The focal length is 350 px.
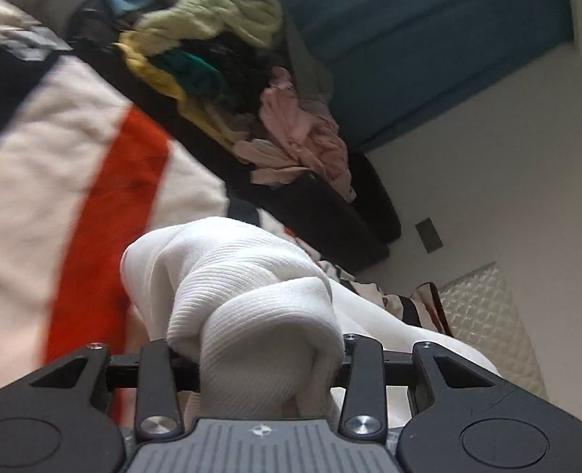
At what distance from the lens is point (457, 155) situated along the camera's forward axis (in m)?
1.703

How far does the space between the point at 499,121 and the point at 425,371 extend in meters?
2.029

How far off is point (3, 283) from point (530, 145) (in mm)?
2009

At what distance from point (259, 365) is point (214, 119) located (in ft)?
3.601

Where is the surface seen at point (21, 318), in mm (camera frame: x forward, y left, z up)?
(221, 222, -69)

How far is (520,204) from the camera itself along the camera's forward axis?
139.5 cm

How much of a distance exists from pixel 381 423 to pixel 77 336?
0.295 meters

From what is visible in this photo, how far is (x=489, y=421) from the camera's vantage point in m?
0.057

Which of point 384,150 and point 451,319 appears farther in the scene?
point 384,150

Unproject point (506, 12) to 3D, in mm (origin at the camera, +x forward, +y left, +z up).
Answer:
(1370, -1234, 1237)

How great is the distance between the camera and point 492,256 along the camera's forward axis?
1.390 meters

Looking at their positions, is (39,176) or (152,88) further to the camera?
(152,88)

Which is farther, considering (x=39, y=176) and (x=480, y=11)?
(x=480, y=11)

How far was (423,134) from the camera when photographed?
1879 millimetres

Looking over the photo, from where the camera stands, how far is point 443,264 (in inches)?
59.96

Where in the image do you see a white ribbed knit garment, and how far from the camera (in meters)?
[254, 302], 0.096 meters

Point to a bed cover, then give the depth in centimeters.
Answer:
(25, 175), 27.3 centimeters

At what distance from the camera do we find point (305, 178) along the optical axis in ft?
3.957

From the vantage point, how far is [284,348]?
96mm
